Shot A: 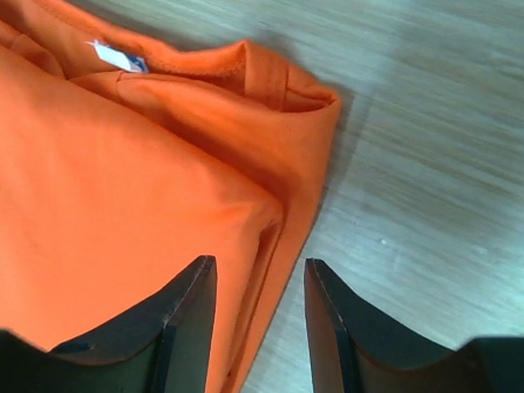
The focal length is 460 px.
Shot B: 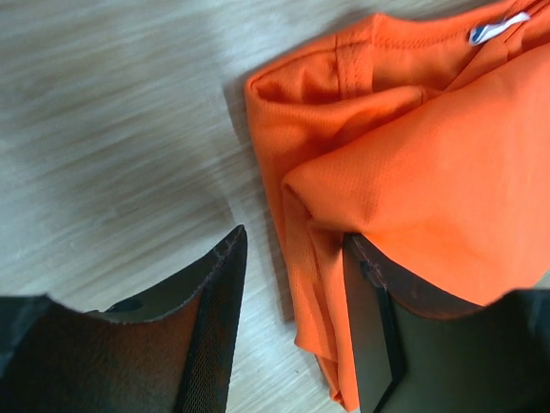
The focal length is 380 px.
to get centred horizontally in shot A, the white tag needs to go right.
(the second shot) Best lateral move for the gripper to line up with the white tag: right.
